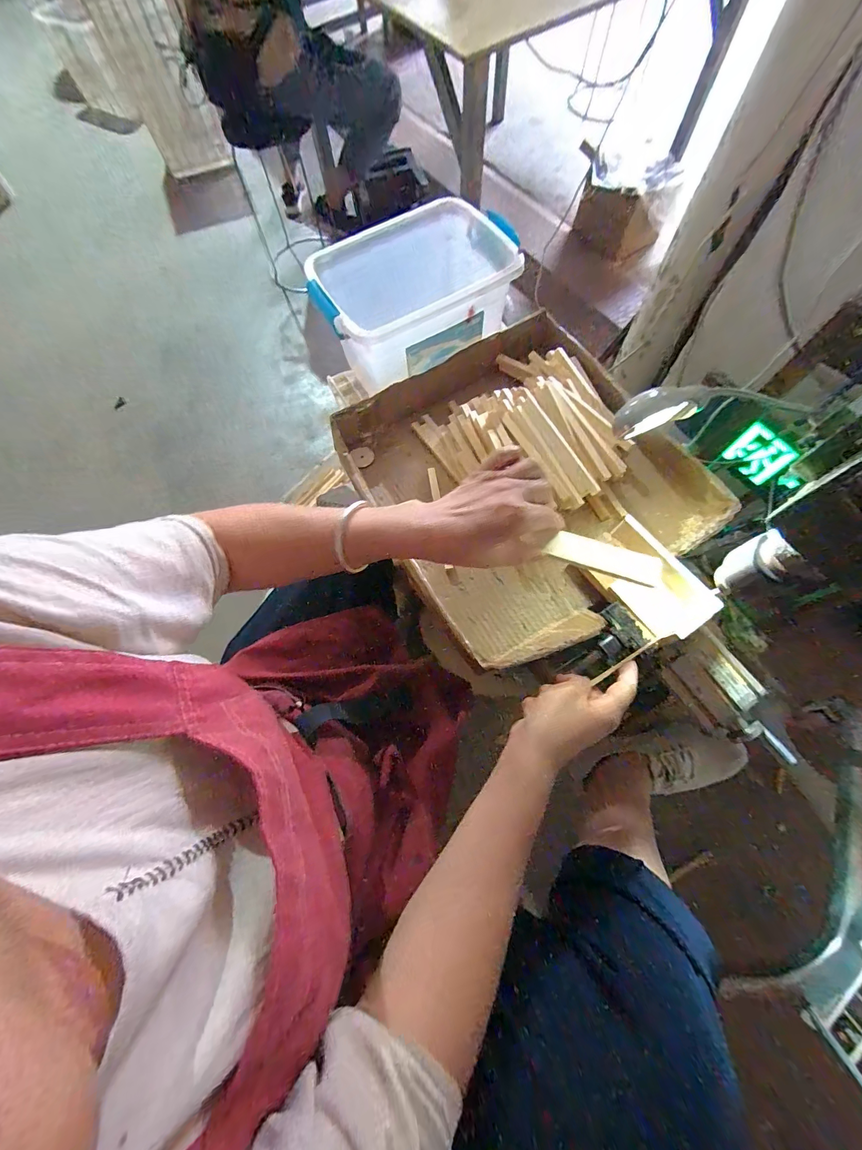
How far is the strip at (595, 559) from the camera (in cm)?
40.5
